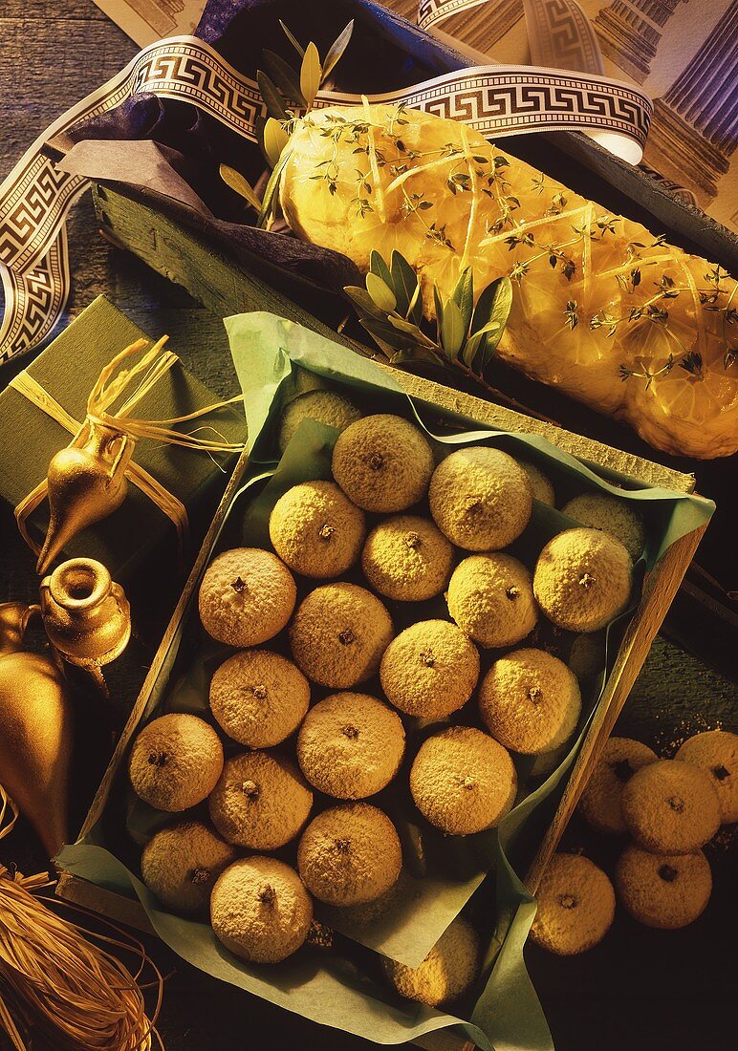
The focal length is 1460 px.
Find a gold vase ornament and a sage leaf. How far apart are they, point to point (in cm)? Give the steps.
Gold vase ornament: pixel (84, 484), depth ≈ 56.0 cm
Sage leaf: pixel (490, 314), depth ≈ 57.5 cm
Difference across the image ≈ 17.1 cm
Depth difference = 57.5 − 56.0 = 1.5 cm
Distance = √(difference across the image² + depth difference²) = √(17.1² + 1.5²) = 17.2 cm
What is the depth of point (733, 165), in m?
0.69
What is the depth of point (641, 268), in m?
0.58
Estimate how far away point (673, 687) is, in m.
0.63
